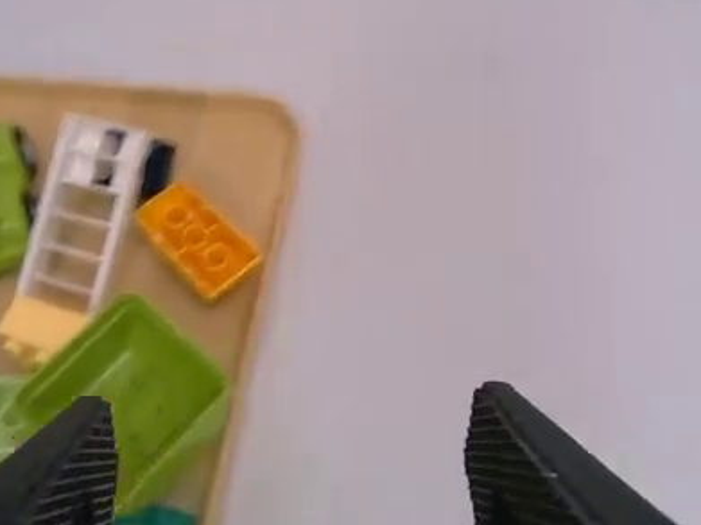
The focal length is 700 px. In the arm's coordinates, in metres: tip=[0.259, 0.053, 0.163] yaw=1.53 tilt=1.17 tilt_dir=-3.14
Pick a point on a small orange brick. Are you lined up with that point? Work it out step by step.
Small orange brick: pixel (198, 240)
Going straight down, the gripper lands: below the picture
Error right in the picture ≈ -0.063 m
Error up in the picture ≈ 0.161 m
Picture right, in the arm's axes = (cos(yaw), sin(yaw)) = (cos(1.53), sin(1.53)) = (0.041, 0.999)
Picture up, in the arm's axes = (-sin(yaw), cos(yaw)) = (-0.999, 0.041)
Move = error right × picture right + error up × picture up = -0.063 × (0.041, 0.999) + 0.161 × (-0.999, 0.041) = (-0.163, -0.056) m
New position = tip + move = (0.259, 0.053) + (-0.163, -0.056) = (0.096, -0.003) m
Length of the move = √((-0.163)² + (-0.056)²) = 0.172 m
Lined up (within 0.02 m)? 0.172 ≥ 0.02, so no
